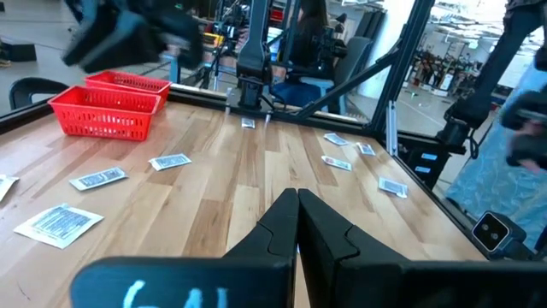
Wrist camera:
**Which is nearer the gripper, the white printed packet near column 57, row 226 or the small packet near column 99, row 179?**
the white printed packet

